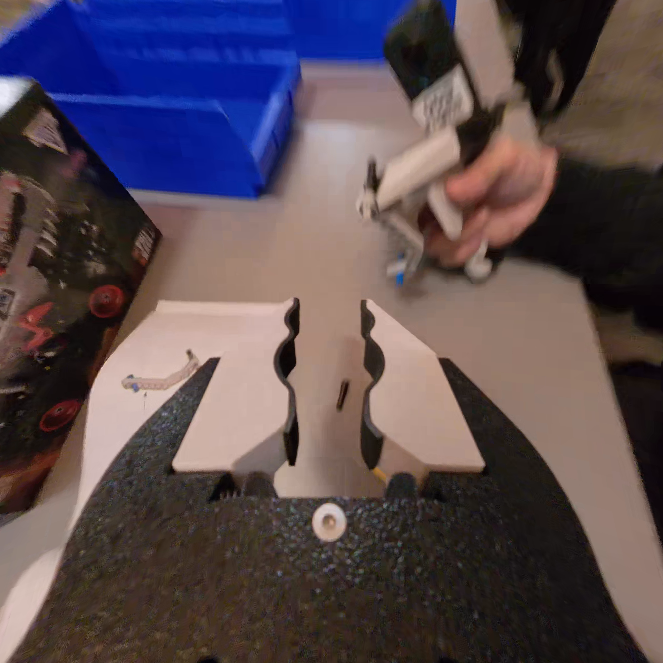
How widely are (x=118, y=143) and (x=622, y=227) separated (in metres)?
0.47

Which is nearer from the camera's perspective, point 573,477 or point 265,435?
point 265,435

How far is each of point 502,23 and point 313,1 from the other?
649mm

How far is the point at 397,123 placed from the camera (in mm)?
376

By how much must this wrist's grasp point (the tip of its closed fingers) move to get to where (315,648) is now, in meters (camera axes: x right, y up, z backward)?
(-0.002, -0.057, 0.115)

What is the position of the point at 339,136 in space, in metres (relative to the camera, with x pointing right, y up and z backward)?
(0.010, 0.258, -0.368)

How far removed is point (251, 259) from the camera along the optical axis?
292 mm

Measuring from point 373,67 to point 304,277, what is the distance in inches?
15.96

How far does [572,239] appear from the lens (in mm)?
255

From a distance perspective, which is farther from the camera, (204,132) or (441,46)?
(204,132)

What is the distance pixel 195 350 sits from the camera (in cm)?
22.1

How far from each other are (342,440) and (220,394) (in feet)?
0.51

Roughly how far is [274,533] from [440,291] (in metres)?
0.26

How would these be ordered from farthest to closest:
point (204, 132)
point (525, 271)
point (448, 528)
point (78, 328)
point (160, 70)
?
point (160, 70), point (525, 271), point (204, 132), point (78, 328), point (448, 528)

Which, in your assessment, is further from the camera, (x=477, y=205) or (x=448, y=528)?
(x=477, y=205)

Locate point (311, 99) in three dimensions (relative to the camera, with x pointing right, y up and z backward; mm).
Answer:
(-28, 338, -405)

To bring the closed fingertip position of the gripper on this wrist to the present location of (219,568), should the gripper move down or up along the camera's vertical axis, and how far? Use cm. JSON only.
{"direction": "down", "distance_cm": 5.2}

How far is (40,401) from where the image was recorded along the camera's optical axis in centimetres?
20.0

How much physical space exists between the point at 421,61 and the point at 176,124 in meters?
0.21

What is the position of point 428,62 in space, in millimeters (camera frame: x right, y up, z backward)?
(73, 202, -209)

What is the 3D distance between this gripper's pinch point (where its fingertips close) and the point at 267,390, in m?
0.08

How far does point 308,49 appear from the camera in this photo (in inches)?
17.37

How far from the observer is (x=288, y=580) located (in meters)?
0.04

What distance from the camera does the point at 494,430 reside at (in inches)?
2.80

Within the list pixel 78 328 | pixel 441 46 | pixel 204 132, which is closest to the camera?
pixel 441 46

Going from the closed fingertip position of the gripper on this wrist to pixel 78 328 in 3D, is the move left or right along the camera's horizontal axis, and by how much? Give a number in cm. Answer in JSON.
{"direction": "left", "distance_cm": 20.3}

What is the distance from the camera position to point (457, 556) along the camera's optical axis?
0.151 feet
